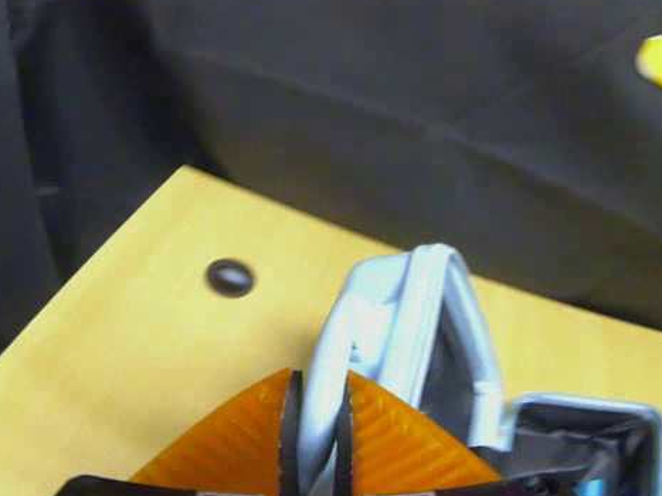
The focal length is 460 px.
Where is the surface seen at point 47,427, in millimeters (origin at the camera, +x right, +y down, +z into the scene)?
(-218, 172, 277)

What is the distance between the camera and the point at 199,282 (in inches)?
16.83

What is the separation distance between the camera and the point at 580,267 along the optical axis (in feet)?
1.644

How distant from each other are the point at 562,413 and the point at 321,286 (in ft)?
0.951

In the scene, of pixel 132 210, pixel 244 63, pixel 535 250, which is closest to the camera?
pixel 244 63

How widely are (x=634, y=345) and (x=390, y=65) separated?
21.46 inches

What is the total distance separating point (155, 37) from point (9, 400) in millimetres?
424

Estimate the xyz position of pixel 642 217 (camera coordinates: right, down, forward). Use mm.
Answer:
(354, -24, 423)

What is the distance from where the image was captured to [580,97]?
0.349 meters

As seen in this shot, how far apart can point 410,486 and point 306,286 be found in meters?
0.392

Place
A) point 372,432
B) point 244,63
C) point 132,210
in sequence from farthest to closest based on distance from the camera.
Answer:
point 132,210, point 244,63, point 372,432

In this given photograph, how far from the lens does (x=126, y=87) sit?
0.458 metres

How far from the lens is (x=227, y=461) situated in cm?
8.5

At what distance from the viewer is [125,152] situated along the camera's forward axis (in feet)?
1.754

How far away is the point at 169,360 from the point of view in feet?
1.189

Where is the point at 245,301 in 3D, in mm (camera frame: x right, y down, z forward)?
(-82, 60, 431)

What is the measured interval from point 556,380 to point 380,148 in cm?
36.7

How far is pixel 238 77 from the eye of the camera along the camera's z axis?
1.375 ft

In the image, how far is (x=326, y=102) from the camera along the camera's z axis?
16.55 inches

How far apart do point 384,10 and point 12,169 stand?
0.519 metres

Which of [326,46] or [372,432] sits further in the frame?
[326,46]

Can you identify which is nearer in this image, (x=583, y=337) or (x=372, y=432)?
(x=372, y=432)

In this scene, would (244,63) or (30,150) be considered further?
(30,150)
